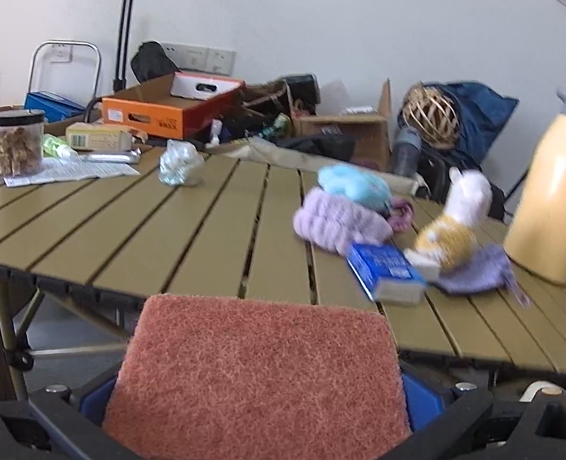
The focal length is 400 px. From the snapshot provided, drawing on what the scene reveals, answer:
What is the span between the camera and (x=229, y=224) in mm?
452

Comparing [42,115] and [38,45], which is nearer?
[42,115]

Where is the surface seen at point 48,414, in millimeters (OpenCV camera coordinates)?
(-53, 41, 71)

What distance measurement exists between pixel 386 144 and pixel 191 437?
0.942 m

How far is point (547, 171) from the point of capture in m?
0.505

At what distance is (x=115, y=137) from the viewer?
2.194ft

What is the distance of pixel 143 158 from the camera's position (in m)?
0.675

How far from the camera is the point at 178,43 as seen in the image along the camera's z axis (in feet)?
3.975

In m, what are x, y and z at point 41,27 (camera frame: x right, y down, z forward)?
(-0.889, -0.795, 1.142)

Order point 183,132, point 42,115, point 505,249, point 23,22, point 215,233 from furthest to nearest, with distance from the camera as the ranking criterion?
point 23,22
point 183,132
point 505,249
point 42,115
point 215,233

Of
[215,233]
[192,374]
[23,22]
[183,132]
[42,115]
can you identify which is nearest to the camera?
[192,374]

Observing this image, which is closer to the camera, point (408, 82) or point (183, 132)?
point (183, 132)

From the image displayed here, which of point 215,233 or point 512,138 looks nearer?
point 215,233

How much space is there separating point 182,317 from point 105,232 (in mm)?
287

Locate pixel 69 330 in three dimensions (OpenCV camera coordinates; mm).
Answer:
(-566, 257, 912)

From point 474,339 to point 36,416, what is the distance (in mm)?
339

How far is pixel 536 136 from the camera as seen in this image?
1285 millimetres

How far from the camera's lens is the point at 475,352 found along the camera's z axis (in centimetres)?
29.4

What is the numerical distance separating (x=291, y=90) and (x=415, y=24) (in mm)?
531

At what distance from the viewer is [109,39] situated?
118.7cm

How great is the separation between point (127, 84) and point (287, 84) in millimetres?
565

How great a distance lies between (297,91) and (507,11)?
0.904 meters

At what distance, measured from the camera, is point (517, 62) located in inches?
47.19
